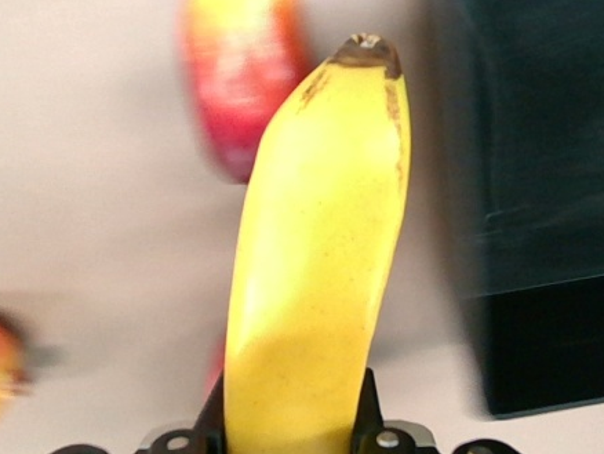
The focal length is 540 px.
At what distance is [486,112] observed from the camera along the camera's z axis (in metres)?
0.316

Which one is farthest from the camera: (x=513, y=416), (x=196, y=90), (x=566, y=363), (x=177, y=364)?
(x=177, y=364)

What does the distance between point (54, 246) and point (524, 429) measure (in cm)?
38.0

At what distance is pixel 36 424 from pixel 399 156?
0.404 metres

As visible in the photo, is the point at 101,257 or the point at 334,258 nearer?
the point at 334,258

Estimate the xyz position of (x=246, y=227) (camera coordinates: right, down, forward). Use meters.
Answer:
(-0.013, 0.000, 0.127)

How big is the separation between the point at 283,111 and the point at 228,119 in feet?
0.457

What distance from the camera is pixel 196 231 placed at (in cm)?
34.9

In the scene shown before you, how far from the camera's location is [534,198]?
0.341 m

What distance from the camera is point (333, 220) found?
0.119m

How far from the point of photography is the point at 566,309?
347 millimetres

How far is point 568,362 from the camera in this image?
1.015 ft

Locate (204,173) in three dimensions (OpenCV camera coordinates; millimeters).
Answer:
(-59, -33, 332)

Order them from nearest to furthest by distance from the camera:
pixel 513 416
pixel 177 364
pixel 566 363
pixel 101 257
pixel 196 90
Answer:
pixel 196 90
pixel 513 416
pixel 566 363
pixel 101 257
pixel 177 364

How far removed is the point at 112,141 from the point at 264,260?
0.232 m

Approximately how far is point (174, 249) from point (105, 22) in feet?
0.468

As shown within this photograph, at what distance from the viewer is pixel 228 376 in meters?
0.134

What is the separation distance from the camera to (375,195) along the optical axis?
0.120 metres

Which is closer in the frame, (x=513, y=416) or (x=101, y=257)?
(x=513, y=416)

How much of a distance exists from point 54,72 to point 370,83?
0.807 feet

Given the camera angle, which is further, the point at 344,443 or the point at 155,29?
the point at 155,29

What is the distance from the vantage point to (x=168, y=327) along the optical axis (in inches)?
14.99

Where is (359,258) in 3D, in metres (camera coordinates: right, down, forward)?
(0.013, 0.007, 0.122)
